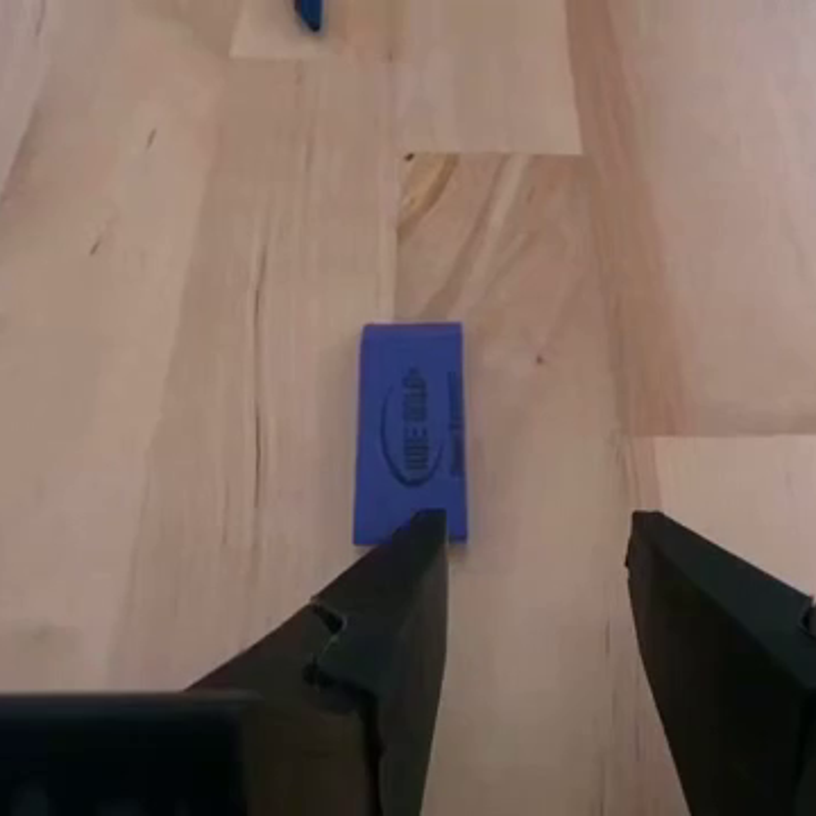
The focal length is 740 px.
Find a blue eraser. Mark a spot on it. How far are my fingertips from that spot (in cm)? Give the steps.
Where the fingertips would meet: at (548, 538), depth ≈ 10.9 cm
Blue eraser: at (409, 406), depth ≈ 14.3 cm
Forward = object depth − fingertip depth = 14.3 − 10.9 = 3.4 cm
Right of the fingertips ≈ -2.4 cm
Down from the fingertips ≈ -2.0 cm
Straight-line distance = √(forward² + right² + down²) = √(3.4² + (-2.4)² + (-2.0)²) = 4.6 cm
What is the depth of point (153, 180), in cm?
17.6
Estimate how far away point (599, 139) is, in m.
0.189
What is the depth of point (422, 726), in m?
0.083
